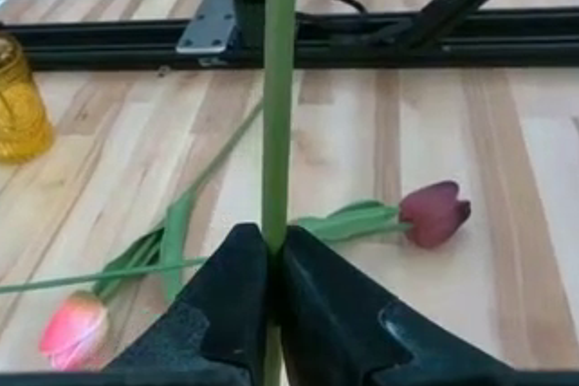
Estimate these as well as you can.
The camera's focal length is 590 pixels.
- Which vertical line of a 3x3 composition grid lies farther from the pink tulip seen at 73,336: left or right?
- right
- If the gripper slid straight sideways into the dark red tulip seen at 433,210, which side of the dark red tulip seen at 433,210, as the camera sees it, would take the hit, right or left?
- left
- If I widen the canvas only on the side opposite where the pink tulip seen at 73,336 lies relative to the gripper, do I extend the right or left edge?
- right
- If you cut the picture in two and binned the half with the dark red tulip seen at 433,210, which half, left or right, did you bin?
- right
